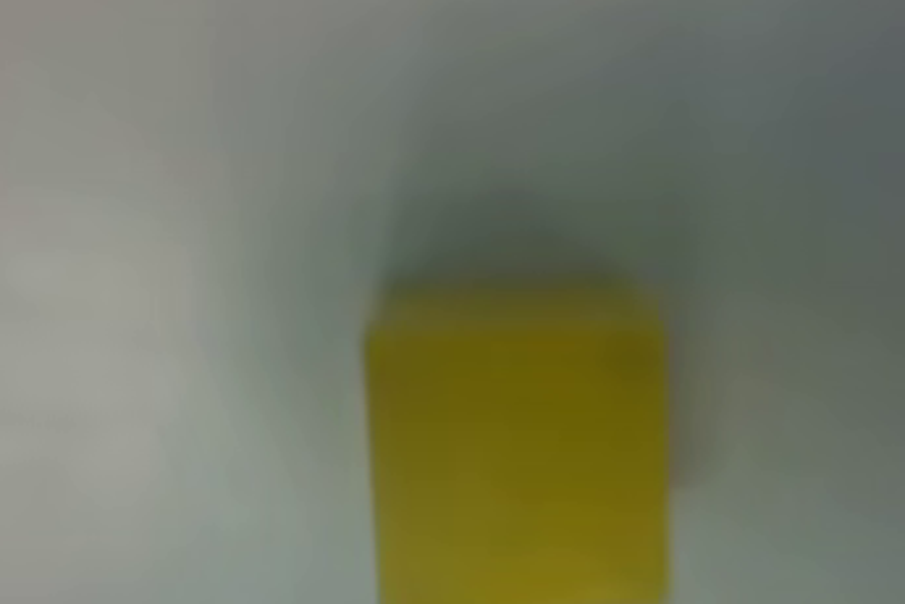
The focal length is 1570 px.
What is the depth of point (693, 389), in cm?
25.2
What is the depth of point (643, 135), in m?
0.243
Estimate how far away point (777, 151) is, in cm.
24.4
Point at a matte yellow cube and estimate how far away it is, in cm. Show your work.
Position in the image: (518, 400)
Opposite edges: (373, 454), (667, 445)
Apparent size = √((667 - 373)² + (454 - 445)²) = 294 px
Real size ≈ 4.0 cm
Depth = focal length × real size / apparent size = 1570 × 4.0 / 294 = 21.4 cm
